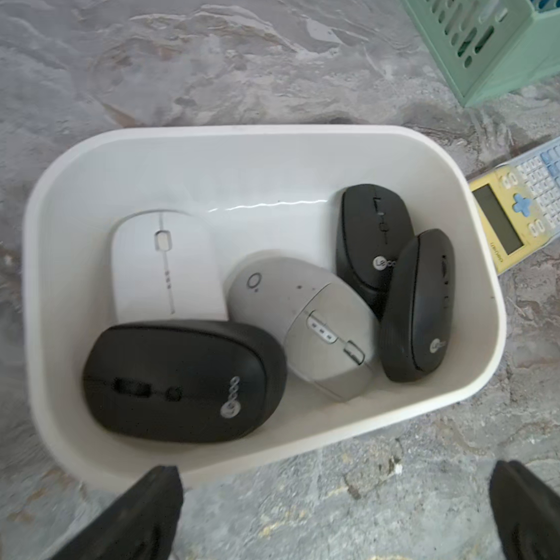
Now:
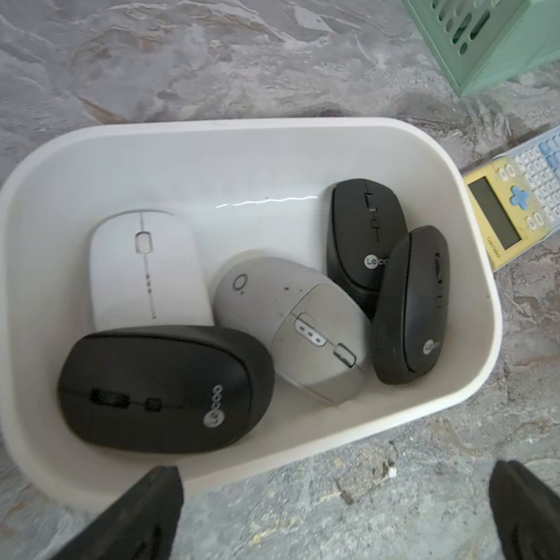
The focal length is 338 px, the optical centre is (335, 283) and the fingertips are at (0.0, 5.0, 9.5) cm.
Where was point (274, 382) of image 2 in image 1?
[286, 377]
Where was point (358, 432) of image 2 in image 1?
[365, 426]
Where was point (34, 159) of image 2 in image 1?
[66, 159]
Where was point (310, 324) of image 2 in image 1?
[321, 321]
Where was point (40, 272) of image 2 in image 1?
[67, 266]
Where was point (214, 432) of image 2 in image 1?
[229, 423]
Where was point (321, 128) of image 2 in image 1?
[333, 135]
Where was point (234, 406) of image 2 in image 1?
[250, 397]
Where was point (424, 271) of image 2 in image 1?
[431, 272]
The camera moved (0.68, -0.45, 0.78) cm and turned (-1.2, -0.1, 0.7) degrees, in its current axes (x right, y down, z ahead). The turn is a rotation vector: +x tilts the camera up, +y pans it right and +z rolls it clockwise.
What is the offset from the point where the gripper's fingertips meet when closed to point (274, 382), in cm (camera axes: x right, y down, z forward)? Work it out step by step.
In image 1: (286, 377)
Lens distortion: small
With the camera's turn undone = (286, 377) rotated by (1.2, 0.1, -0.7) degrees = (288, 370)
Shift in x = 288 - 274 = 14 px
Pixels from centre = 288 - 335 = -47 px
Depth = (focal length × move right - pixels from centre × move ahead) / shift = (338 × 0.68 - (-47) × 0.78) / 14 = (229.84 - (-36.66)) / 14 = 266.5 / 14 = 19.0 cm
Right of the camera ≈ -3.5 cm
Down from the camera ≈ 5.3 cm
Offset = (right, down, depth) - fingertips = (-3.5, 5.3, 19.0) - (0.0, 5.0, 9.5) = (-3.5, 0.3, 9.5) cm
Between the fingers? no
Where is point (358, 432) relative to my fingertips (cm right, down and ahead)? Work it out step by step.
In image 1: (365, 426)
Lens distortion: small
With the camera's turn undone = (365, 426) rotated by (1.2, 0.1, -0.7) degrees = (367, 417)
Shift in y = 417 - 432 = -15 px
Pixels from centre = 417 - 283 = 134 px
Depth = (focal length × move down - pixels from centre × move ahead) / shift = (338 × (-0.45) - 134 × 0.78) / (-15) = (-152.1 - 104.52) / (-15) = -256.62 / (-15) = 17.1 cm
Right of the camera ≈ 1.2 cm
Down from the camera ≈ 7.1 cm
Offset = (right, down, depth) - fingertips = (1.2, 7.1, 17.1) - (0.0, 5.0, 9.5) = (1.2, 2.1, 7.6) cm
Between the fingers? no
